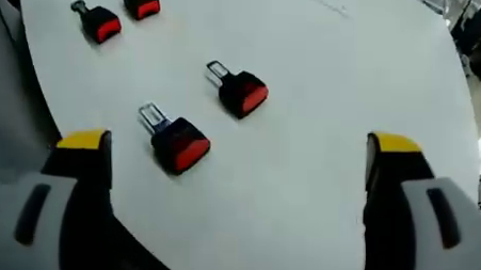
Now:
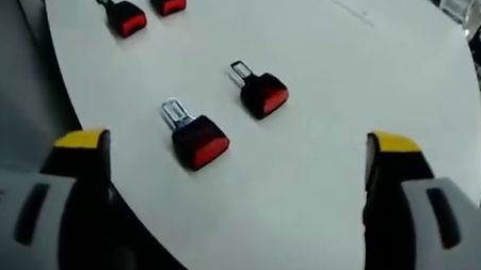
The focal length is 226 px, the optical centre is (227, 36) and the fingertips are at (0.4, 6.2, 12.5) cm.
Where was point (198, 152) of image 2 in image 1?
[179, 155]
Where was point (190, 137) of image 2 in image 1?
[170, 140]
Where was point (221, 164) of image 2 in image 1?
[203, 167]
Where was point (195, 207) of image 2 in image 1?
[181, 212]
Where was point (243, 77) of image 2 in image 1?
[220, 76]
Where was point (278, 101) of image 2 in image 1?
[258, 99]
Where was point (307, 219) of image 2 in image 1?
[298, 217]
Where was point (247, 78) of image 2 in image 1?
[225, 77]
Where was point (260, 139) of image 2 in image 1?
[242, 138]
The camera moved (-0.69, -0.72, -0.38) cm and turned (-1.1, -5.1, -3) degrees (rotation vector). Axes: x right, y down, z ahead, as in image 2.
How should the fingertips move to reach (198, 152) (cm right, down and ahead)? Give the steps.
In image 1: (179, 155)
Lens distortion: too large to triangulate
Depth ≈ 20.6 cm
Right of the camera ≈ -3.0 cm
Down from the camera ≈ 11.7 cm
Offset = (right, down, depth) - fingertips = (-3.0, 11.7, 20.6) - (0.4, 6.2, 12.5) = (-3.4, 5.5, 8.1) cm
Would the fingertips close on that exact spot? no
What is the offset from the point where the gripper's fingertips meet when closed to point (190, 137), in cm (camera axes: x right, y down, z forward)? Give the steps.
In image 1: (170, 140)
Lens distortion: too large to triangulate
Depth ≈ 21.5 cm
Right of the camera ≈ -3.9 cm
Down from the camera ≈ 10.4 cm
Offset = (right, down, depth) - fingertips = (-3.9, 10.4, 21.5) - (0.4, 6.2, 12.5) = (-4.3, 4.2, 9.0) cm
Would the fingertips close on that exact spot? no
